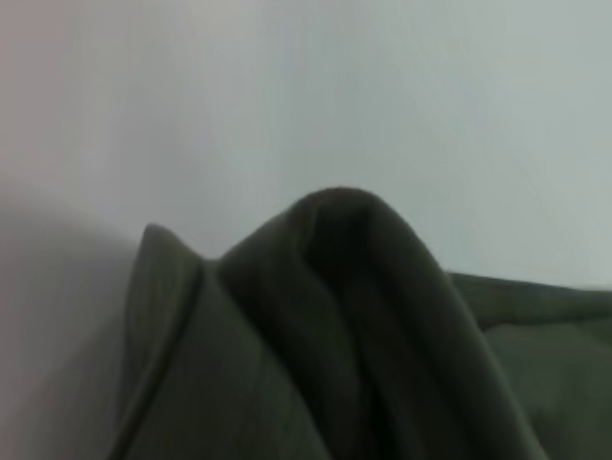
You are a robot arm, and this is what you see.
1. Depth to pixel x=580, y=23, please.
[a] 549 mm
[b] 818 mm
[a]
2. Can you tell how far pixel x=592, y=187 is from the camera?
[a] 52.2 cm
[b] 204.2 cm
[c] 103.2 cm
[a]
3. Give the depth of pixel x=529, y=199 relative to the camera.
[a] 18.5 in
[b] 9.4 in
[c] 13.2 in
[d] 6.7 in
[a]
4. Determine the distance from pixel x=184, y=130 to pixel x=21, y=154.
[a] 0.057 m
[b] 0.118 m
[a]
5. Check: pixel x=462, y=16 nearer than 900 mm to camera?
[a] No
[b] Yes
[b]
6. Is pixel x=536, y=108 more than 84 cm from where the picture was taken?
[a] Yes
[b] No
[b]
